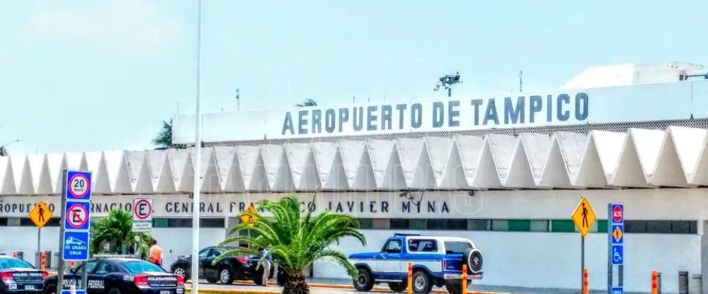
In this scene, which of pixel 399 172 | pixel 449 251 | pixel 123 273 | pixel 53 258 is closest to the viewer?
pixel 123 273

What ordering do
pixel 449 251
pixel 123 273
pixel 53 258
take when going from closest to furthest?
1. pixel 123 273
2. pixel 449 251
3. pixel 53 258

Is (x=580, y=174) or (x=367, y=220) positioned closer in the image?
(x=580, y=174)

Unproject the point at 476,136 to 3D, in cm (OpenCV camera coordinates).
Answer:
(433, -36, 4084)

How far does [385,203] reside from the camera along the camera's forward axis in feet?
143

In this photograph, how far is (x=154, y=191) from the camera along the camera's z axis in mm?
49125

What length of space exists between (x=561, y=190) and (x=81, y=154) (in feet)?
75.5

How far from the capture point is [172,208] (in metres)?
50.1

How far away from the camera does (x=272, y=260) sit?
97.8ft

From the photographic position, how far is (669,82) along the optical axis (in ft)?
129

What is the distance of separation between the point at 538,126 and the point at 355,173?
7016mm

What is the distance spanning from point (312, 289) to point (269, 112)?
13802 mm

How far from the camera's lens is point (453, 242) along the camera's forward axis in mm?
35062

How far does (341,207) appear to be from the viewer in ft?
147

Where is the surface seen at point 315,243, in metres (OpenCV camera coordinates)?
(-0.99, 2.49, 29.66)

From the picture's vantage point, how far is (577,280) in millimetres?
38188

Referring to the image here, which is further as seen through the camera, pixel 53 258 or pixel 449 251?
pixel 53 258

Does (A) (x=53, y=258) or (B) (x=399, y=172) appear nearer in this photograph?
(B) (x=399, y=172)

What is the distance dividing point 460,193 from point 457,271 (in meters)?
7.21

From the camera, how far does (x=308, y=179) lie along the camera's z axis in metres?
44.6

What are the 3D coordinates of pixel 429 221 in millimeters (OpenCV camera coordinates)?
(2780, 2754, 42438)

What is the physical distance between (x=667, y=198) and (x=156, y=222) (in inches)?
941

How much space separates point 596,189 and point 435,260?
6.88 metres
